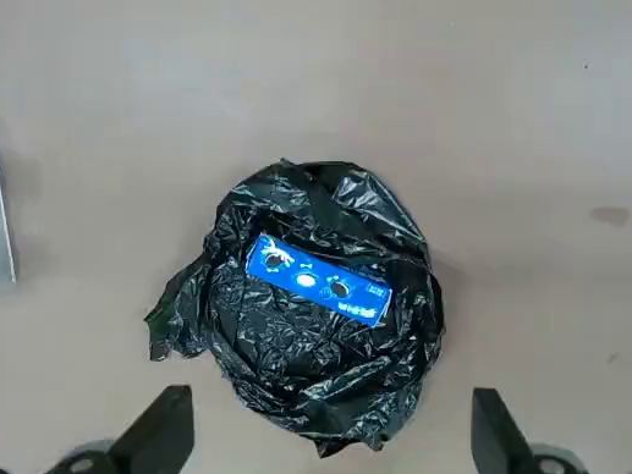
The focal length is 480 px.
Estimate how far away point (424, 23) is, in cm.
56.8
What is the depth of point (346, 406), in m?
0.633
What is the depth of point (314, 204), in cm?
51.5
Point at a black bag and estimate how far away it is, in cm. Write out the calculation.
Pixel: (335, 380)
Edge pixels: (253, 410), (382, 185)
Span in pixels = √((382 − 253)² + (410 − 185)²) = 259 px
True span ≈ 35.5 cm
Distance = focal length × true span ÷ span in pixels = 480 × 35.5 ÷ 259 = 65.8 cm
